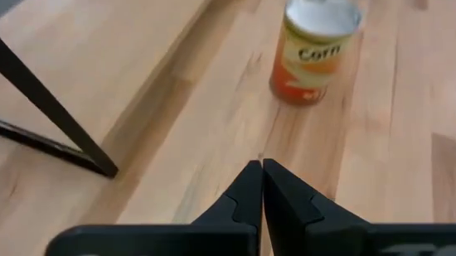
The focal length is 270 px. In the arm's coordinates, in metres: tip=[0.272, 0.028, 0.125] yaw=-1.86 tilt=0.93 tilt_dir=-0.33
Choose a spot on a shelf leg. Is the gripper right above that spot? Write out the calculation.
Shelf leg: at (43, 97)
Where the gripper would land: (239, 238)
Gap right in the image ~ -0.119 m
Gap up in the image ~ 0.052 m
Image right, in the arm's axes = (cos(yaw), sin(yaw)) = (cos(-1.86), sin(-1.86)) = (-0.285, -0.958)
Image up, in the arm's axes = (-sin(yaw), cos(yaw)) = (0.958, -0.285)
Move = gap right * image right + gap up * image up = -0.119 * (-0.285, -0.958) + 0.052 * (0.958, -0.285) = (0.084, 0.099) m
New position = tip + move = (0.272, 0.028) + (0.084, 0.099) = (0.356, 0.127) m
Distance to move = sqrt(0.084**2 + 0.099**2) = 0.130 m
Lined up (within 0.02 m)? 0.130 >= 0.02, so no
